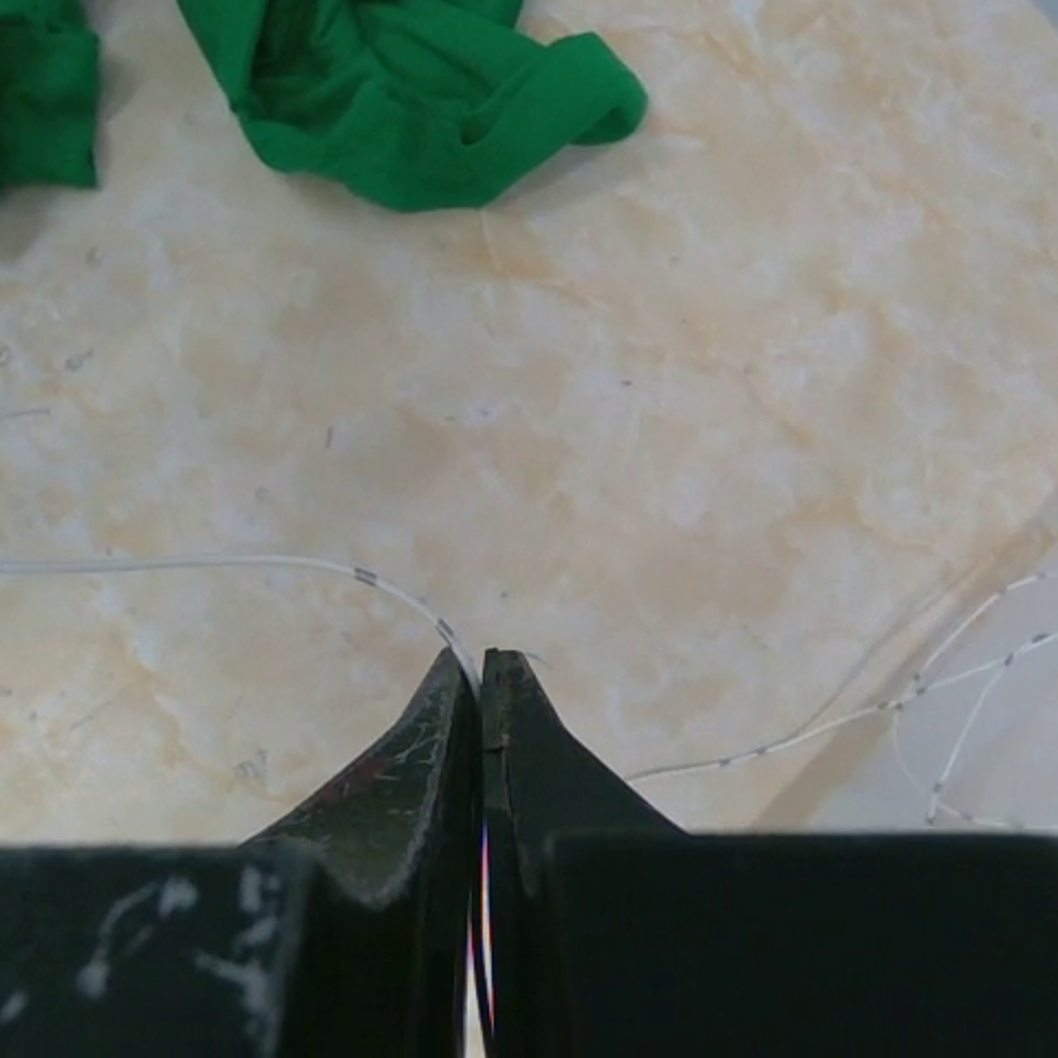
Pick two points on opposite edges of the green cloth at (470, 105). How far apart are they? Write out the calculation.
Physical size ≈ 14.4 cm
Edges: (232, 105), (644, 105)
Size in pixels = 644 − 232 = 412 px
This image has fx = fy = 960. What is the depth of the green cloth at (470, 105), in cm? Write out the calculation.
Distance from the camera = focal length × physical size / size in pixels = 960 × 14.4 / 412 = 33.6 cm
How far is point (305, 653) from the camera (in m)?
0.33
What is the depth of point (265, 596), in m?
0.33
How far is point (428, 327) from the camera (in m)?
0.35
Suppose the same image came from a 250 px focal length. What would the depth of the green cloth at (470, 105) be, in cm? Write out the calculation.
Distance from the camera = focal length × physical size / size in pixels = 250 × 14.4 / 412 = 8.7 cm
